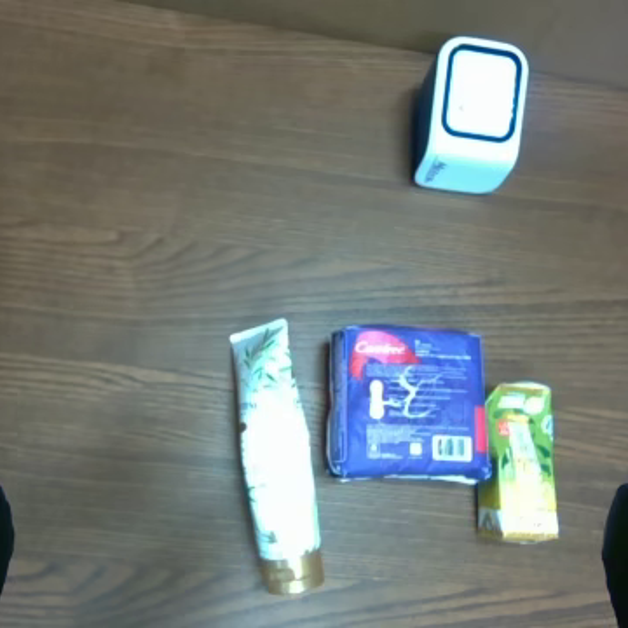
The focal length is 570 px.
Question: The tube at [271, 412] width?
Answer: 5.3 cm

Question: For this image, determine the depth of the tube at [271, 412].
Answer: 44.8 cm

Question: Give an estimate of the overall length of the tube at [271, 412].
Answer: 21.1 cm

